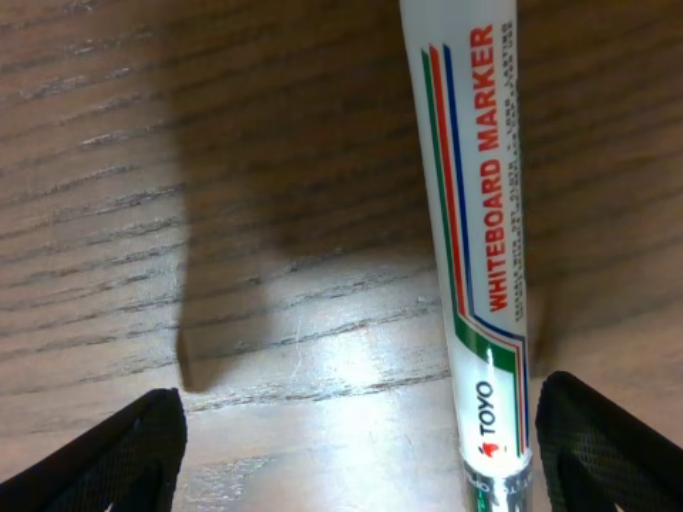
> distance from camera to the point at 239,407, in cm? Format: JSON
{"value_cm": 10.8}
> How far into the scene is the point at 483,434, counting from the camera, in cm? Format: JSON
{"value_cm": 9.1}
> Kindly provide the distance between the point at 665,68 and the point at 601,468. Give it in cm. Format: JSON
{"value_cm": 6.6}
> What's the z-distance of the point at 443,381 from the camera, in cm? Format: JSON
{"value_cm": 10.4}
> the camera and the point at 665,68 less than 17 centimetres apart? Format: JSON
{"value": true}
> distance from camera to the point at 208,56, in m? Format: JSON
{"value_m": 0.077}
